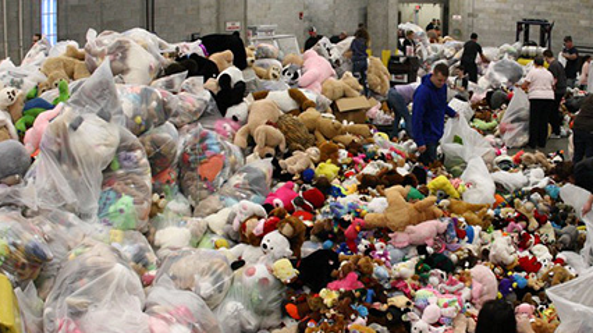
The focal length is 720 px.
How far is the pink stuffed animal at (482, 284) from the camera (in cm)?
528.3
